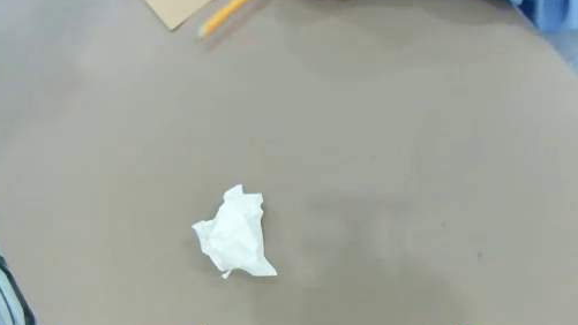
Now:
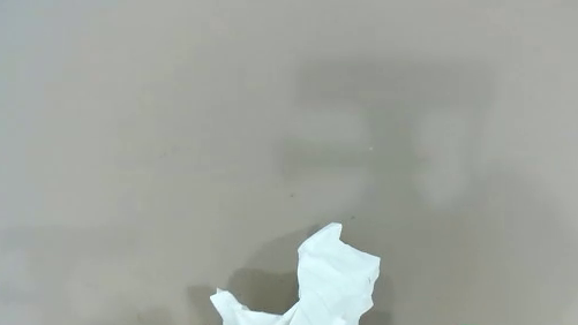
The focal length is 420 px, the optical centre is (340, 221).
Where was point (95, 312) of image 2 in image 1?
[131, 282]
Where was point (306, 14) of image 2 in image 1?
[207, 108]
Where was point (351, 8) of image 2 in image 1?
[224, 100]
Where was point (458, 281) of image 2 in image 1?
[303, 200]
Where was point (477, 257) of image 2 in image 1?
[307, 186]
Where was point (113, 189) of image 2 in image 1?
[134, 211]
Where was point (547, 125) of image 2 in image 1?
[322, 118]
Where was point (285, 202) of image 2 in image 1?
[216, 189]
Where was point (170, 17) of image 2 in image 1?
[147, 125]
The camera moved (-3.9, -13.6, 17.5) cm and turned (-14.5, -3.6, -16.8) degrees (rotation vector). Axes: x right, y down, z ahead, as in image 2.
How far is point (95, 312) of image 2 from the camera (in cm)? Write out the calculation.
Match in image 1: (131, 282)
Lens distortion: too large to triangulate
Depth ≈ 19.0 cm
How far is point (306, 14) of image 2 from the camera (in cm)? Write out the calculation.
Match in image 1: (207, 108)
Lens distortion: too large to triangulate
Depth ≈ 15.8 cm
